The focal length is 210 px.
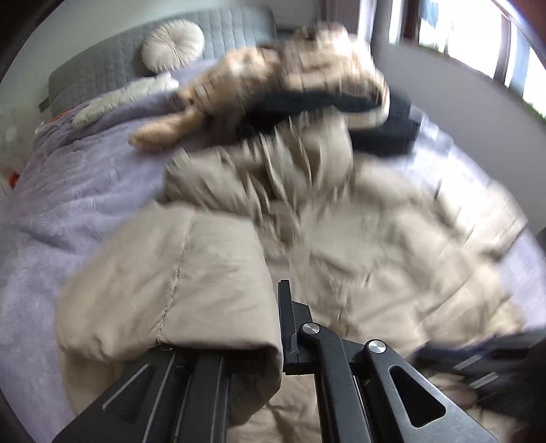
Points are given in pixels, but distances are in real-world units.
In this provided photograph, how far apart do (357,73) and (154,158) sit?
1.516 feet

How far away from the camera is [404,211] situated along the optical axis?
246mm

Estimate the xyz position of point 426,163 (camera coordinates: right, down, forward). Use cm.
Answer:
(33.6, -15.0, 36.3)

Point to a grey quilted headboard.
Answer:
[102,65]

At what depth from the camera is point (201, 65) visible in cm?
79.1

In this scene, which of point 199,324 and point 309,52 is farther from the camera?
point 309,52

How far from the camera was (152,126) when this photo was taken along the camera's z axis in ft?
1.12

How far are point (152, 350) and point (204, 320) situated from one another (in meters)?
0.03

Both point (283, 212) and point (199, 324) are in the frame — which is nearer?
point (199, 324)

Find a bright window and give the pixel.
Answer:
[478, 34]

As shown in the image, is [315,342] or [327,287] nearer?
[315,342]

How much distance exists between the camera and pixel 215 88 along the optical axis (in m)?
0.30

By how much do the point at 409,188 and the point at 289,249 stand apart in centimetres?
20.9

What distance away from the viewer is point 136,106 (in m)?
0.49

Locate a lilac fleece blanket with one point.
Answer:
(65, 191)

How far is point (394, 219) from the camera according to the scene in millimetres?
239

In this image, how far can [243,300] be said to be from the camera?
83 millimetres

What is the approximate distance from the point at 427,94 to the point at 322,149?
3.392 feet

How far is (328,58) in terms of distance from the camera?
290 millimetres

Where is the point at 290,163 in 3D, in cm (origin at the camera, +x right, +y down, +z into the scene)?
(1.8, -7.5, 22.4)
